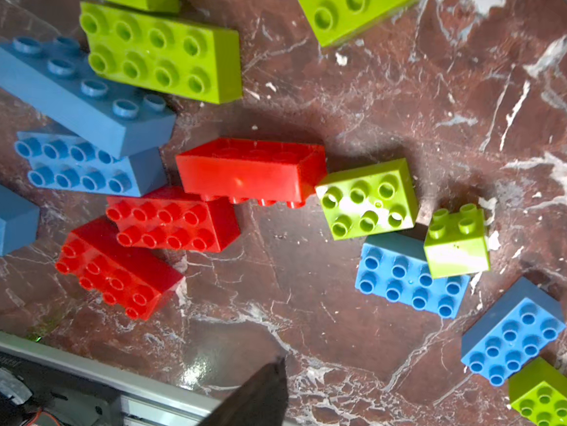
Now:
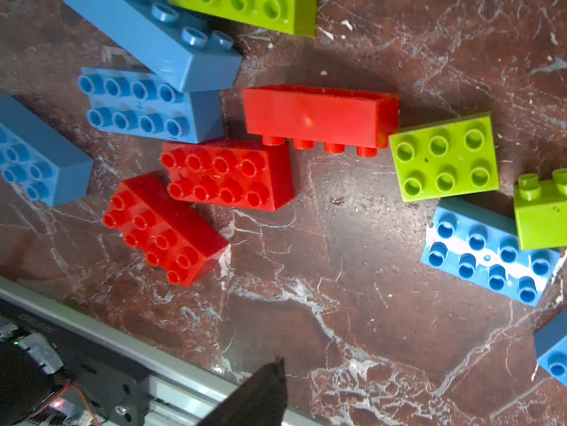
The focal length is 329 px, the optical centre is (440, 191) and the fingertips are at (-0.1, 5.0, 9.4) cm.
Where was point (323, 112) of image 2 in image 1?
[252, 174]
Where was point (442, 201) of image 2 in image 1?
[368, 237]
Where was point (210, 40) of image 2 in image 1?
[141, 107]
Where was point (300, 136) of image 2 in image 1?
[233, 194]
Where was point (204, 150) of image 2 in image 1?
[148, 203]
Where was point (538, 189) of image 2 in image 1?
[443, 229]
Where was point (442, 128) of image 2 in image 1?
[360, 180]
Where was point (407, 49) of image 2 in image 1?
[327, 107]
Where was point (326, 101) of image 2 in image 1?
[253, 166]
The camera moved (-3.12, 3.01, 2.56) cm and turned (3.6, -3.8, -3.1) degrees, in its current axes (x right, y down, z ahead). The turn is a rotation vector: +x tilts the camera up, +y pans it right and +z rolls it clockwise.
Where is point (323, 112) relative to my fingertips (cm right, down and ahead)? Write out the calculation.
Match in image 1: (252, 174)
Lens distortion: small
Without the rotation = (252, 174) rotated by (-3.6, 3.8, 3.1) degrees = (281, 186)
Parallax in y = 186 - 112 = 74 px
Pixels from centre = 186 - 191 = -5 px
Depth = (focal length * move down - pixels from centre * move ahead) / parallax = (329 * 3.01 - (-5) * 2.56) / 74 = (990.29 - (-12.8)) / 74 = 1003.09 / 74 = 13.6 cm
Right of the camera ~ -4.8 cm
Down from the camera ~ -3.0 cm
From the fingertips = (right, down, depth) - fingertips = (-4.8, -3.0, 13.6) - (-0.1, 5.0, 9.4) = (-4.7, -8.0, 4.2) cm
Is that point where the fingertips would close? no
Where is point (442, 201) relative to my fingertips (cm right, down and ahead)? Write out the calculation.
Match in image 1: (368, 237)
Lens distortion: small
Without the rotation = (368, 237) rotated by (-3.6, 3.8, 3.1) degrees = (387, 254)
Parallax in x = 387 - 442 = -55 px
Pixels from centre = 387 - 440 = -53 px
Depth = (focal length * move right - pixels from centre * move ahead) / parallax = (329 * (-3.12) - (-53) * 2.56) / (-55) = (-1026.48 - (-135.68)) / (-55) = -890.8 / (-55) = 16.2 cm
Right of the camera = (x - centre x) * depth / focal length = (442 - 440) * 16.2 / 329 = 0.1 cm
Down from the camera = (y - centre y) * depth / focal length = (201 - 191) * 16.2 / 329 = 0.5 cm
From the fingertips = (right, down, depth) - fingertips = (0.1, 0.5, 16.2) - (-0.1, 5.0, 9.4) = (0.2, -4.5, 6.8) cm
Is that point where the fingertips would close? no
